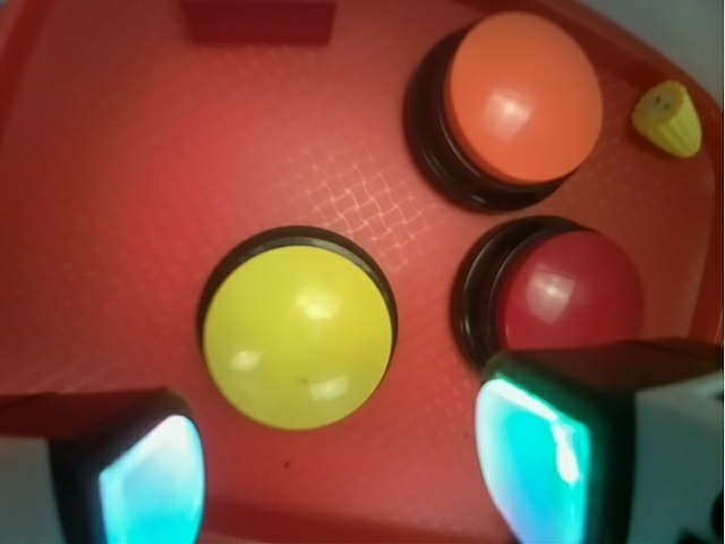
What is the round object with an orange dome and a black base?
It is a push button.
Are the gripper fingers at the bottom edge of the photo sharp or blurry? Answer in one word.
Blurry
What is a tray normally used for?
A tray is normally used for holding or carrying things.
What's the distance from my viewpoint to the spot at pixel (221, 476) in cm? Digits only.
17
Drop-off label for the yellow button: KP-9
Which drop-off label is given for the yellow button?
The drop-off label for the yellow button is KP-9.
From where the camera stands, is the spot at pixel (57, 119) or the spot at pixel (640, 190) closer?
spot at pixel (57, 119)
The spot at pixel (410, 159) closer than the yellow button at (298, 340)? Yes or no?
no
